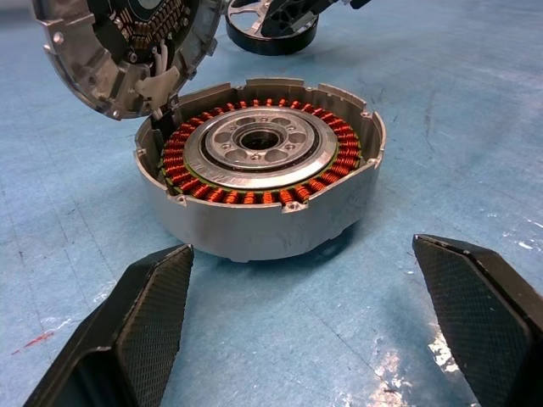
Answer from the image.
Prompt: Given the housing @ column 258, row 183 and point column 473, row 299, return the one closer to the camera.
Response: Point column 473, row 299, I think.

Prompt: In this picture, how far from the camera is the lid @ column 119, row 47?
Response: 10.8 cm, roughly.

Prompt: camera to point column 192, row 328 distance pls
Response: The camera is 10.4 cm from point column 192, row 328.

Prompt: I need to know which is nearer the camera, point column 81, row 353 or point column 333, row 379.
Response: Closer: point column 81, row 353

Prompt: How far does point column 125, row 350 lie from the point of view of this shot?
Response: About 6.2 cm from the camera.

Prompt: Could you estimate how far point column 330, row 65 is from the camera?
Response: The depth is 25.3 cm.

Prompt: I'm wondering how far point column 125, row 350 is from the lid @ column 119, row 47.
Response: About 9.4 cm apart.

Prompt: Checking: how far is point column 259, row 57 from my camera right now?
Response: 27.1 cm or so.

